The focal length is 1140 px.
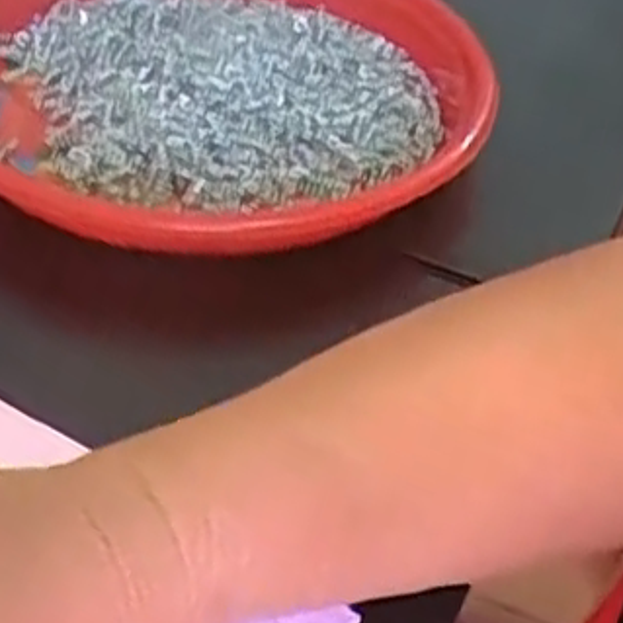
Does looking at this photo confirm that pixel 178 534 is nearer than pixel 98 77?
Yes

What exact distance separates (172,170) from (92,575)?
9.50 inches

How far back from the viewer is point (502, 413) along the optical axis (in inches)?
11.07

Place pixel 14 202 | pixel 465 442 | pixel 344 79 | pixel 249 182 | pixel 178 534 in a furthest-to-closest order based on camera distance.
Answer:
pixel 344 79 > pixel 249 182 > pixel 14 202 > pixel 465 442 > pixel 178 534

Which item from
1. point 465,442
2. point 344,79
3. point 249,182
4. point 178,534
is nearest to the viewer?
point 178,534

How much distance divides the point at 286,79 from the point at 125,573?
0.292 meters

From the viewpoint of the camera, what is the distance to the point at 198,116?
0.446 metres

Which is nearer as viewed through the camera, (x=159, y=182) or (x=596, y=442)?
(x=596, y=442)

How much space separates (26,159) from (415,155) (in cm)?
15.5

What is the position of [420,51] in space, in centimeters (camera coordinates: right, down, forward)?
(5.0, -11.9, 52.4)

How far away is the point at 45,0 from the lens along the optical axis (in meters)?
0.519

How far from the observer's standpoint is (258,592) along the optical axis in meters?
0.245

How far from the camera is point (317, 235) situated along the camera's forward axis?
1.312 ft

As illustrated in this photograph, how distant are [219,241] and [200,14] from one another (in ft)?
0.542

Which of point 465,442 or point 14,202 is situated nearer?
point 465,442

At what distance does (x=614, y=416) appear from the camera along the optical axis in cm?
29.4

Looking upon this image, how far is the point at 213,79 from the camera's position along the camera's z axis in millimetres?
462

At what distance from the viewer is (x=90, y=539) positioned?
0.215m

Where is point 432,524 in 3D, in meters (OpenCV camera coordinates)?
(0.029, 0.052, 0.280)

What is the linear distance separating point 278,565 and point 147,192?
0.692ft

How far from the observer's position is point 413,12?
0.525 m

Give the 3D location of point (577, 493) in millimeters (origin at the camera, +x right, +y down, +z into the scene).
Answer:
(68, 46, 295)

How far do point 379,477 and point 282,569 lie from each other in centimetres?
3.3
